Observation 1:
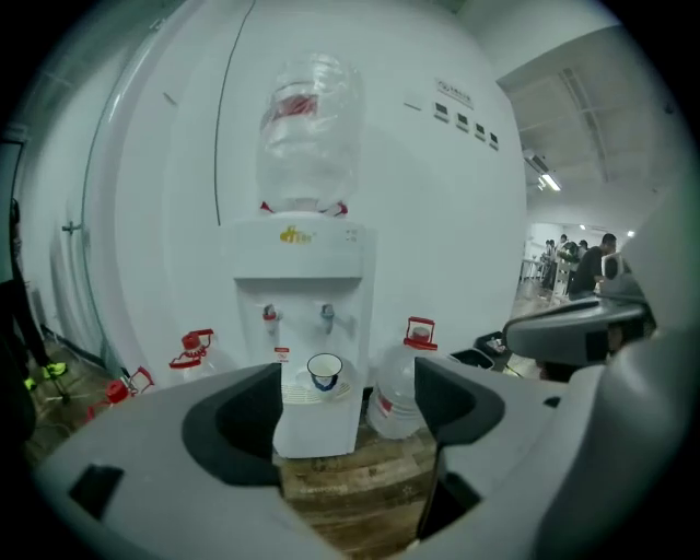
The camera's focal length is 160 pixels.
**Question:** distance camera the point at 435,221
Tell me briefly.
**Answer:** Around 62.6cm.

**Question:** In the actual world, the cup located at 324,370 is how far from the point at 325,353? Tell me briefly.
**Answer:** I'd say 3.9cm.

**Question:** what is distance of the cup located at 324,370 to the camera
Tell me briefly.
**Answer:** The depth is 36.0cm.

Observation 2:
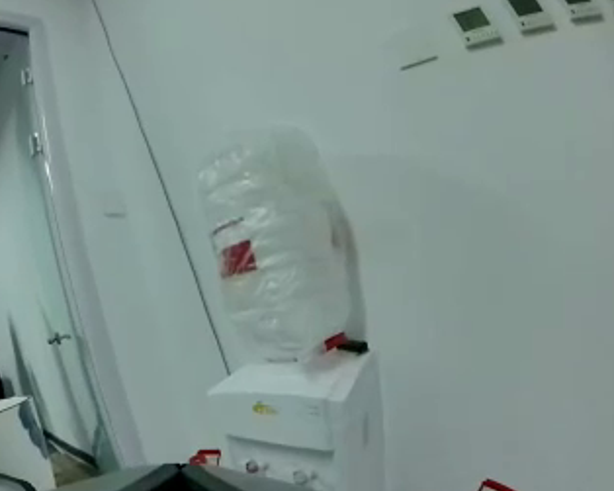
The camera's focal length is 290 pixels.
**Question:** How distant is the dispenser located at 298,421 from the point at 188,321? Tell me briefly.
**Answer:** Just about 56.0cm.

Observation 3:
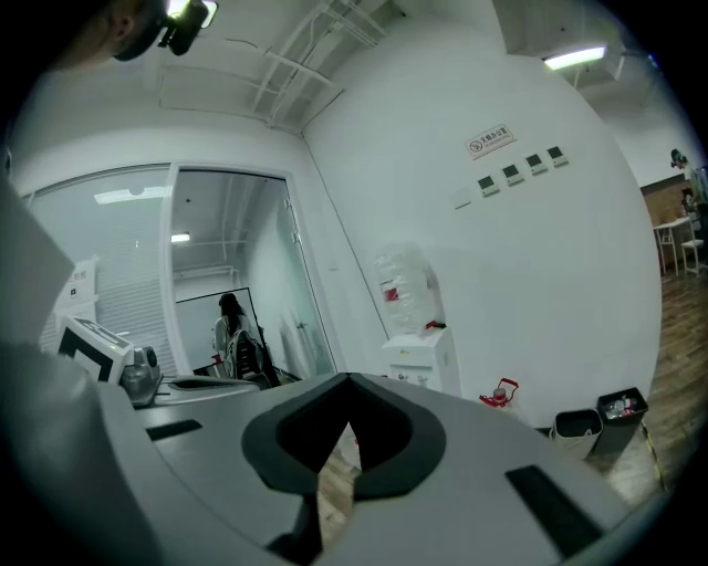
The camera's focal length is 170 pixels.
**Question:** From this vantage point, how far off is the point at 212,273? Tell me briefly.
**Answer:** The point at 212,273 sits about 344.4cm away.

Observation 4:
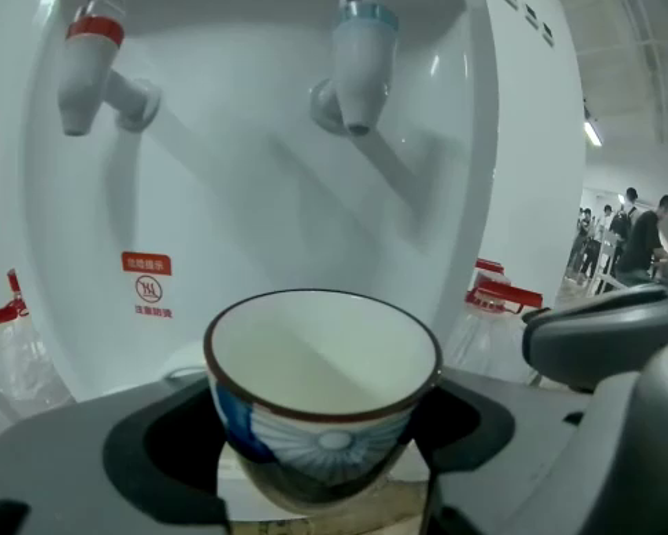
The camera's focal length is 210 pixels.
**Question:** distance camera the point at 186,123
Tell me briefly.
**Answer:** 7.1cm.

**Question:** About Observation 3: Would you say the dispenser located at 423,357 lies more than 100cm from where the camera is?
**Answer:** no

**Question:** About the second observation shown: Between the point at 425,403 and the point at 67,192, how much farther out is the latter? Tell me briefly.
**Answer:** Something like 10.7cm.

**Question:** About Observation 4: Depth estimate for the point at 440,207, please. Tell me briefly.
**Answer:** The camera is 10.8cm from the point at 440,207.

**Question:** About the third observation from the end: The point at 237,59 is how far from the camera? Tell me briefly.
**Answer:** Estimated at 79.0cm.

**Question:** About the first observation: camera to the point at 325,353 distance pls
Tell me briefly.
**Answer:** 37.3cm or so.

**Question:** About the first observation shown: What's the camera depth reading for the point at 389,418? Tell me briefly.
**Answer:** The depth is 49.2cm.

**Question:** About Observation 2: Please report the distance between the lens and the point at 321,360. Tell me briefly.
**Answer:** It's roughly 59.8cm from the lens.

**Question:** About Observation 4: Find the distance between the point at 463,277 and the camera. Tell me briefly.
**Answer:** 11.7cm from the camera.

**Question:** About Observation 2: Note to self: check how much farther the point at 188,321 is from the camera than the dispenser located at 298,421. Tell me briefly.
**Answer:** 41.2cm farther.

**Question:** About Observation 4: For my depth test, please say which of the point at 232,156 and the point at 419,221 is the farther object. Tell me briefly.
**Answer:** Probably the point at 419,221.

